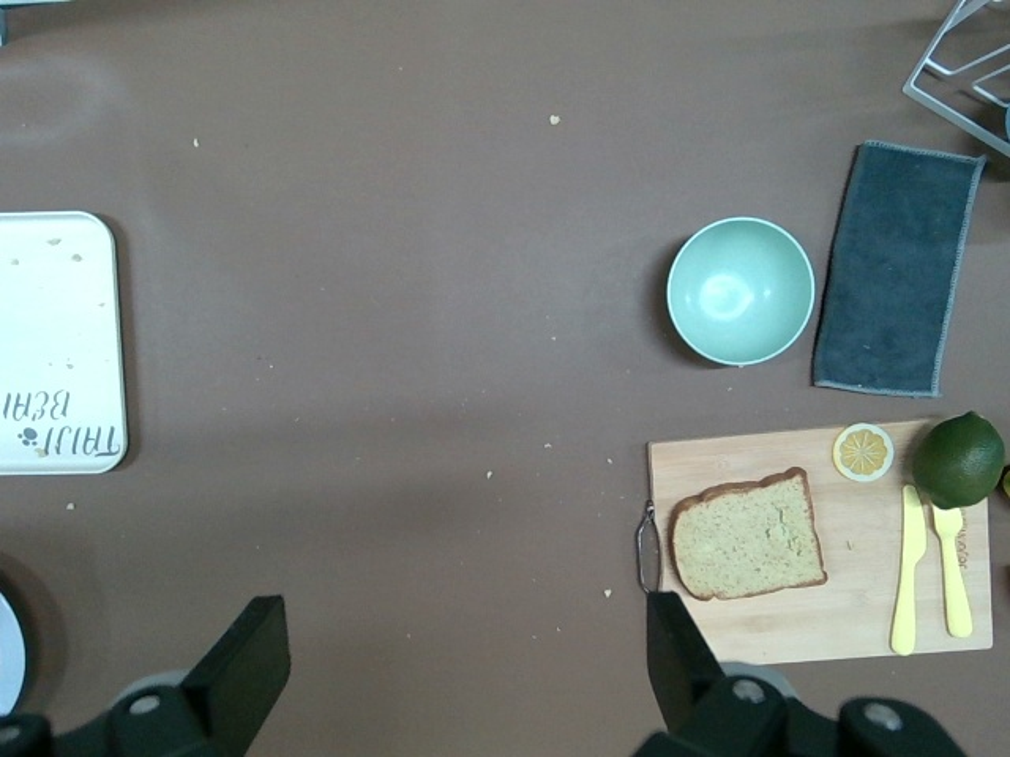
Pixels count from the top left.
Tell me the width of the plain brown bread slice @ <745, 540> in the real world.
0.144 metres
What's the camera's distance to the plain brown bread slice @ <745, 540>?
0.607 metres
